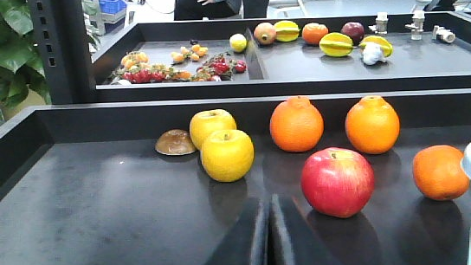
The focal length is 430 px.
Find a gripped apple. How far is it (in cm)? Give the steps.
Position in the image: (338, 182)
Edges: (301, 174), (373, 189)
Size in the image = √((373 - 301)² + (189 - 174)²) = 74 px
Real size ≈ 9.5 cm
Depth = focal length × real size / size in the image = 430 × 9.5 / 74 = 55.2 cm
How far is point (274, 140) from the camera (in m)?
0.771
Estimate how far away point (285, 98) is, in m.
0.832
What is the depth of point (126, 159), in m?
0.757
